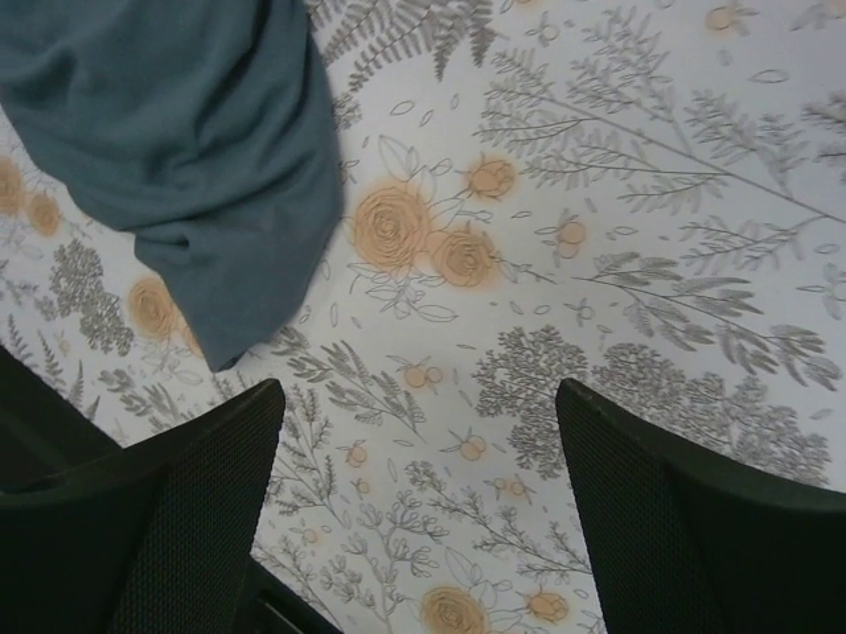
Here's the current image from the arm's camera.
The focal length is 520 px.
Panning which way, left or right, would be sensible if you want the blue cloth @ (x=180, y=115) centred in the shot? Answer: Left
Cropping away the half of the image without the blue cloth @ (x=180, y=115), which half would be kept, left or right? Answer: Left
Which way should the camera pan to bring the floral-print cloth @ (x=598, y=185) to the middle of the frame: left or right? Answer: Right
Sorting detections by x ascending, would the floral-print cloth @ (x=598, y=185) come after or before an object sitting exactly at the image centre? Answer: After
